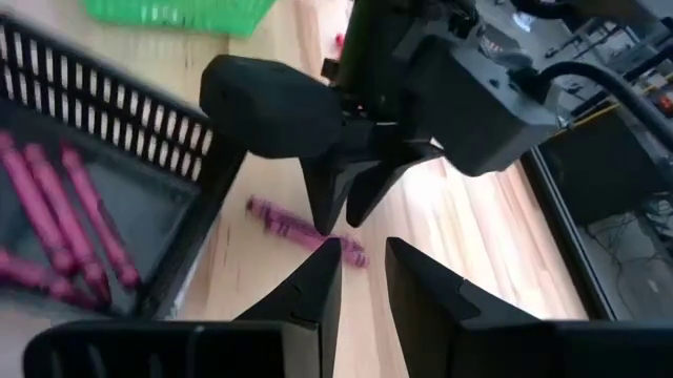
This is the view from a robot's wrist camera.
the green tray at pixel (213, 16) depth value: 277mm
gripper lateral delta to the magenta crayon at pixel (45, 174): 160mm left
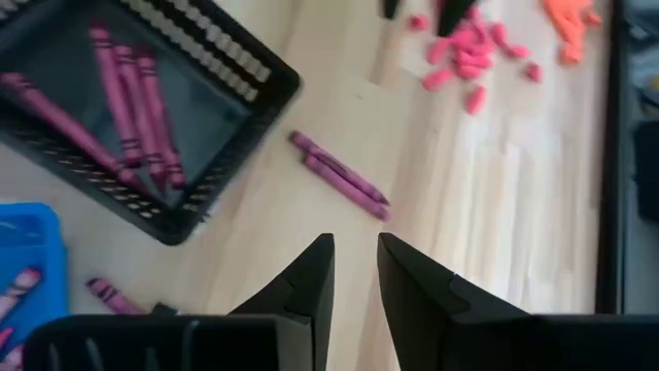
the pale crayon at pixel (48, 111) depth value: 176mm
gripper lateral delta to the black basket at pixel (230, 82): 75mm left
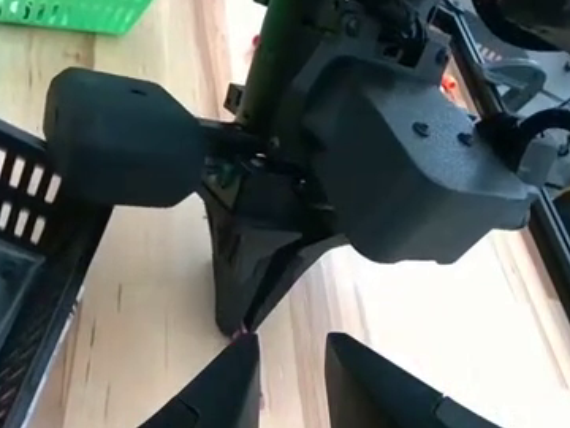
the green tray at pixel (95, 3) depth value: 284mm
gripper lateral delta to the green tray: 98mm left
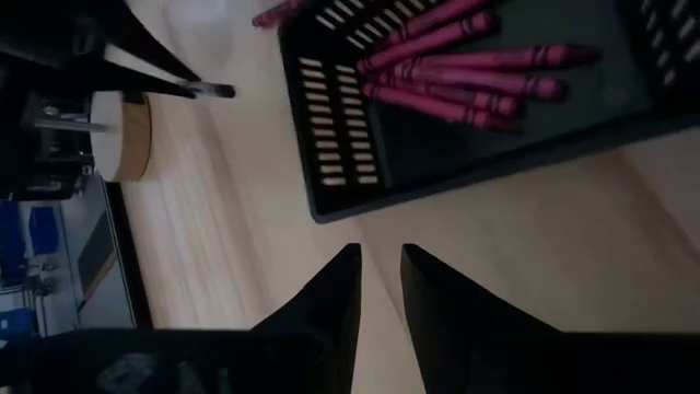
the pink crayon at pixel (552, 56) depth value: 147mm
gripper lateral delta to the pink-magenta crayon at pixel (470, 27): 47mm right
